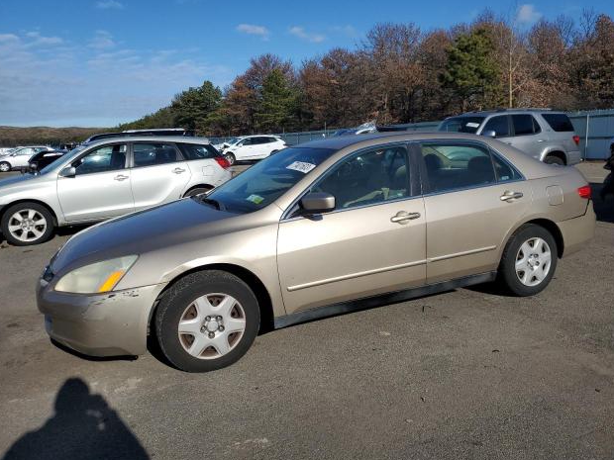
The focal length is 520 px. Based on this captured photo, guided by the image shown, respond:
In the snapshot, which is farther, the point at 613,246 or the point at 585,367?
the point at 613,246

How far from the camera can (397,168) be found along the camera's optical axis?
13.9 feet

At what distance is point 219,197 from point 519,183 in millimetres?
2670

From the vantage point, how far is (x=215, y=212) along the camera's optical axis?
401cm

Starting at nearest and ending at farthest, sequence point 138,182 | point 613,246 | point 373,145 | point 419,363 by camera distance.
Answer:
point 419,363, point 373,145, point 613,246, point 138,182

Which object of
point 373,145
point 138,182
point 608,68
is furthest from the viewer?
point 608,68

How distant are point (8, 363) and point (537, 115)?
11930 millimetres

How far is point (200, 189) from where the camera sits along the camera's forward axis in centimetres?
896

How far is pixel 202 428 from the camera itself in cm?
291

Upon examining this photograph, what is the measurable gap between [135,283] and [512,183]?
10.8ft

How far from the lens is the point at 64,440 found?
2.85 m

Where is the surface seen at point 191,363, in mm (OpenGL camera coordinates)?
(-777, -900, -3495)

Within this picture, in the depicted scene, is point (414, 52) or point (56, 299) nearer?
point (56, 299)

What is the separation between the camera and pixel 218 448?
2.72m

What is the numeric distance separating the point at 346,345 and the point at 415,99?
4826 centimetres

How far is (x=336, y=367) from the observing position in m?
3.56

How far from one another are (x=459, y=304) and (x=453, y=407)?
1779 mm

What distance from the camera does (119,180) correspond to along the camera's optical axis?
8.47m

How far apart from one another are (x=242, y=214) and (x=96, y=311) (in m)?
1.18

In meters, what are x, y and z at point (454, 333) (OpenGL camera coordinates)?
(1.15, -0.81, -4.04)

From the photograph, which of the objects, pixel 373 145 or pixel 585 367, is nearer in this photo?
pixel 585 367

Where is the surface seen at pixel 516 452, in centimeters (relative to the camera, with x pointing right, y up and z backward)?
(105, -111, -258)

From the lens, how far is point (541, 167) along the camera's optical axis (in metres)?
4.84
